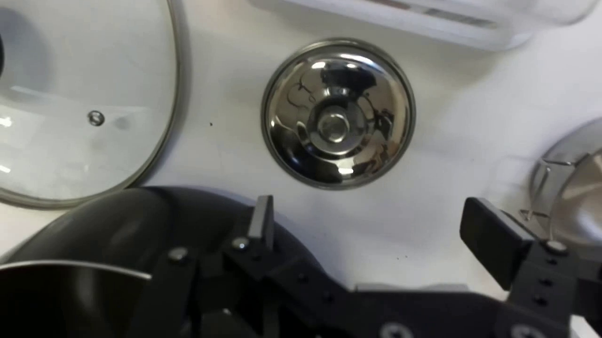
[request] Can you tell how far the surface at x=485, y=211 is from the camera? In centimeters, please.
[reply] It's roughly 14.2 centimeters from the lens.
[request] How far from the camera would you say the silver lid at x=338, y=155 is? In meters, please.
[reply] Maybe 0.221 meters.
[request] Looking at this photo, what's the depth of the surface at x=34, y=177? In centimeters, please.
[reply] Around 26.8 centimeters.
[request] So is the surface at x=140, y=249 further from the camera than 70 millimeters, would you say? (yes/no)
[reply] Yes.
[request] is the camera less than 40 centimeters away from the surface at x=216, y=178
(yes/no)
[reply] Yes.
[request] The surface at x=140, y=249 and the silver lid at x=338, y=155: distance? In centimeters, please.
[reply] It comes to 12.5 centimeters.
